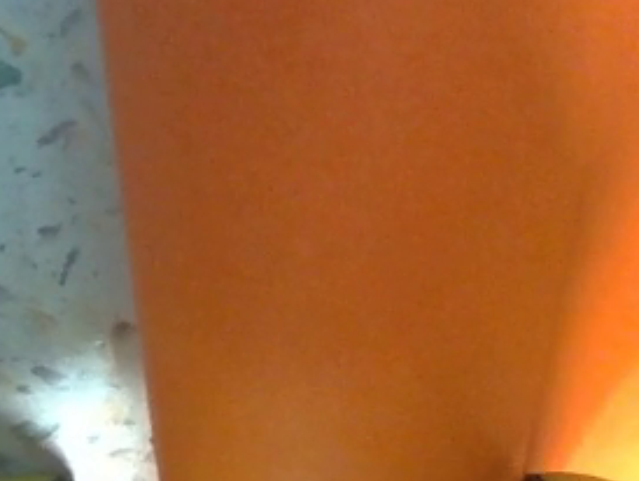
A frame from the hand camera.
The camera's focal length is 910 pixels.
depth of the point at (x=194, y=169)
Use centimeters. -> 7.7 cm.
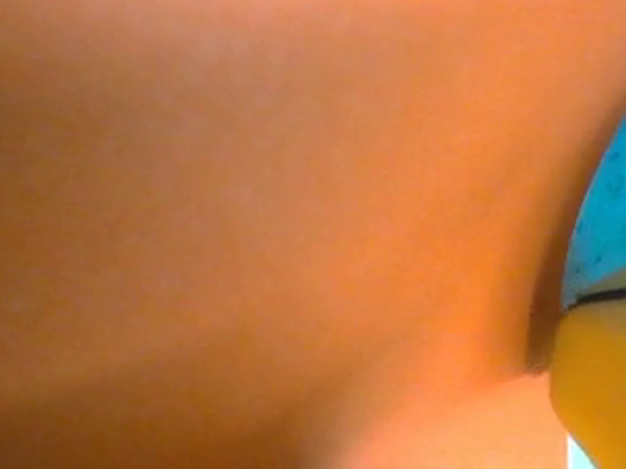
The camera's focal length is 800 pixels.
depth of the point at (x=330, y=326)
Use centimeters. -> 8.3 cm.
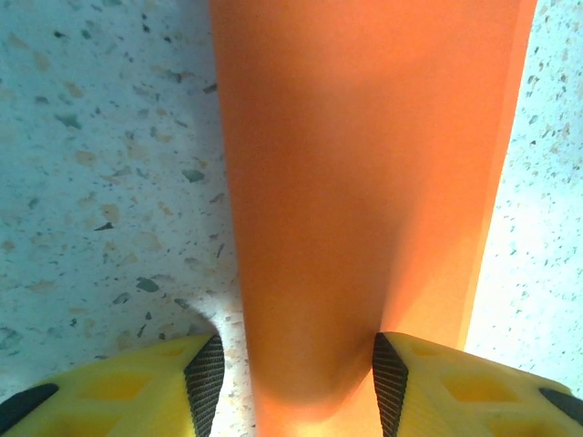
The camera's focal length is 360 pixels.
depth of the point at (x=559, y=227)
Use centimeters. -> 14.2 cm.
